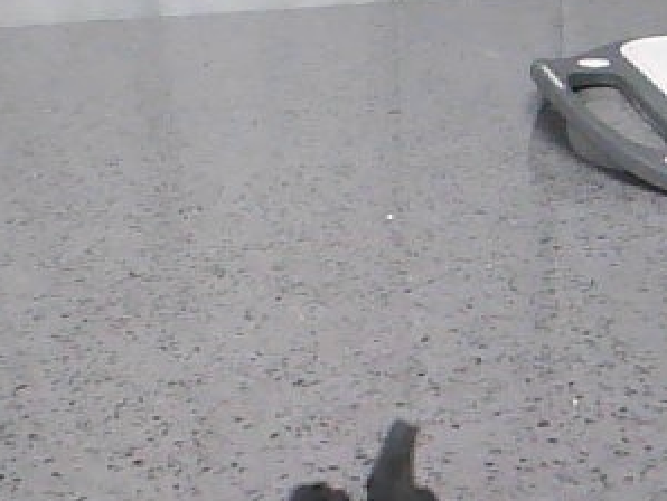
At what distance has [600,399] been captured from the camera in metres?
0.275

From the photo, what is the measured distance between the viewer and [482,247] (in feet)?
1.209

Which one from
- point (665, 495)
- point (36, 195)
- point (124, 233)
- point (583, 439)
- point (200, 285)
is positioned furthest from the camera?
point (36, 195)

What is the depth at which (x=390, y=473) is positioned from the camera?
0.121 m

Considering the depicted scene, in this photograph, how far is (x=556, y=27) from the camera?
25.66 inches

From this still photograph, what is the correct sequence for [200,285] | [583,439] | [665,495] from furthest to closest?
[200,285] → [583,439] → [665,495]

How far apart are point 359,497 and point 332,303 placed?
10.0 centimetres

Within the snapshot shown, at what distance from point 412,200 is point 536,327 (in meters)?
0.112

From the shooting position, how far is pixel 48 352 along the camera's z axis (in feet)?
1.061

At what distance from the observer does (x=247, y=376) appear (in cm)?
30.0

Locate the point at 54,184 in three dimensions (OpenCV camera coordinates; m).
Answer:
(-0.115, -0.027, 0.461)

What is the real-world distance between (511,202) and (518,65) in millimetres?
198

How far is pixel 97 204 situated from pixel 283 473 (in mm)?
208

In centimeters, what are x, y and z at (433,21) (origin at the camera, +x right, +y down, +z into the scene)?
(6.2, -14.3, 69.4)

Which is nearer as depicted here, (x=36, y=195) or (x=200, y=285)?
(x=200, y=285)

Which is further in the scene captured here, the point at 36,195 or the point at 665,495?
the point at 36,195

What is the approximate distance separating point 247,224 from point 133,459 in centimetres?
15.0

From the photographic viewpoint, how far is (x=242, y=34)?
0.699 metres

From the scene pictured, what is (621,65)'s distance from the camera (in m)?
0.537

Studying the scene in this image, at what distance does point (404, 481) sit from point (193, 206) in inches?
12.41

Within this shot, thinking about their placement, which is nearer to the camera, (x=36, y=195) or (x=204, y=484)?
(x=204, y=484)

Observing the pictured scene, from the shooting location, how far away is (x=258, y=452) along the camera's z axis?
26.5 cm

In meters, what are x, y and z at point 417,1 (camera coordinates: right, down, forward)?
(0.057, -0.169, 0.756)
